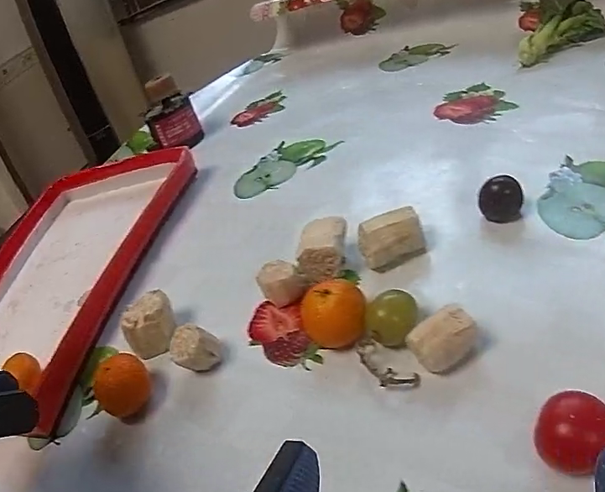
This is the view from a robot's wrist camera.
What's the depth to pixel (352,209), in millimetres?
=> 357 millimetres
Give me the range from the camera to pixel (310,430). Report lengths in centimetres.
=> 22.8 centimetres
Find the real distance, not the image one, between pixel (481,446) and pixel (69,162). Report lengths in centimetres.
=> 245.5 centimetres
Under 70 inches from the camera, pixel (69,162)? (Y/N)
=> N
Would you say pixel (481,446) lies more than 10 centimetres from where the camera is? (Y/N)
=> Y
